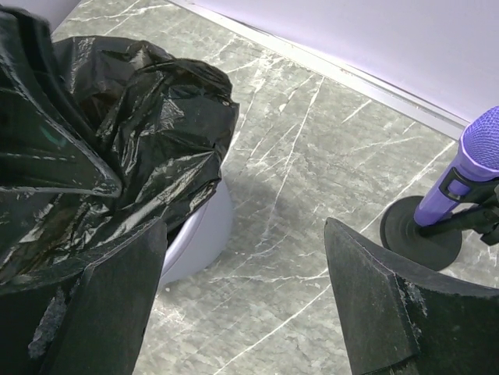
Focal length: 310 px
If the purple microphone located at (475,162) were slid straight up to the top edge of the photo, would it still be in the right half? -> yes
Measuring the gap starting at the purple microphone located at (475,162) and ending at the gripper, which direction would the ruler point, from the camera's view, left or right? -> left
